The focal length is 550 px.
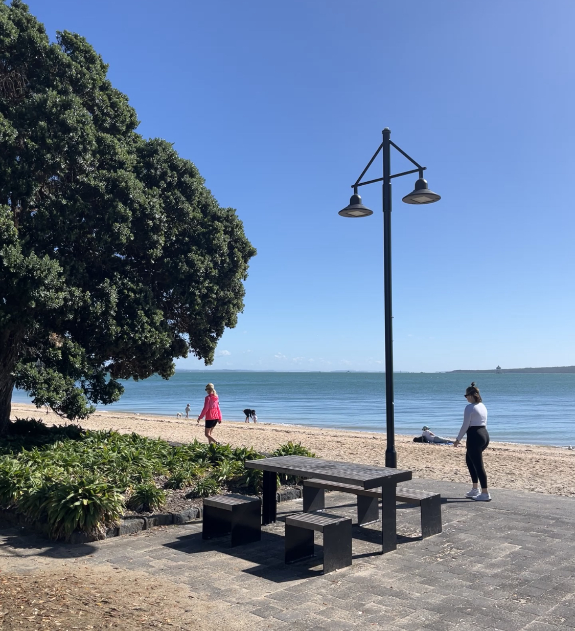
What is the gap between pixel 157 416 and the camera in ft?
129

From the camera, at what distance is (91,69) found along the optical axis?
11.1 m

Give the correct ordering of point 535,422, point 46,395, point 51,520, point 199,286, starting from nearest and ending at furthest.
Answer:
point 51,520 → point 46,395 → point 199,286 → point 535,422

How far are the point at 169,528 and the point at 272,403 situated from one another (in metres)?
54.0

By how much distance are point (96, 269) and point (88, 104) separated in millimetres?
3432

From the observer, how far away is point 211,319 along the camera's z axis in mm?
11859

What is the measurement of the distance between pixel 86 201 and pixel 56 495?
5782mm

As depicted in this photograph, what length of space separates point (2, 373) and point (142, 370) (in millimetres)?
2575

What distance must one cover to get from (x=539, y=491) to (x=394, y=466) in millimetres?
3231

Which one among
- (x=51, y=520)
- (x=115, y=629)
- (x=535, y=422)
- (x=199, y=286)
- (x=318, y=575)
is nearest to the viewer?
(x=115, y=629)

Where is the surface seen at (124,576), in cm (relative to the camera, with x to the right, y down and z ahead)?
(-148, 238, 501)

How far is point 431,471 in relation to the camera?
11.6 meters

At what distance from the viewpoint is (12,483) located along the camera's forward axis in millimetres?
7012

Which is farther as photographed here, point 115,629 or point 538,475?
point 538,475

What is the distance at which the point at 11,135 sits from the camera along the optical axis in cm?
928

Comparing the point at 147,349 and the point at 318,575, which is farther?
the point at 147,349

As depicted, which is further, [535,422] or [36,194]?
[535,422]

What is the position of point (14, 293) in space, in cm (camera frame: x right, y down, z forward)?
(-431, -35, 866)

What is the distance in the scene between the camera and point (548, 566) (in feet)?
17.4

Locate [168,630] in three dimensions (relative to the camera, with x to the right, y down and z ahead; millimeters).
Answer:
(-853, 2251, 3934)

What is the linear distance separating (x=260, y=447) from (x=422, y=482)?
9093 mm

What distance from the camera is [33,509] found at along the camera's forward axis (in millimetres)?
6387

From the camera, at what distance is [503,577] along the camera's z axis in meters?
5.02
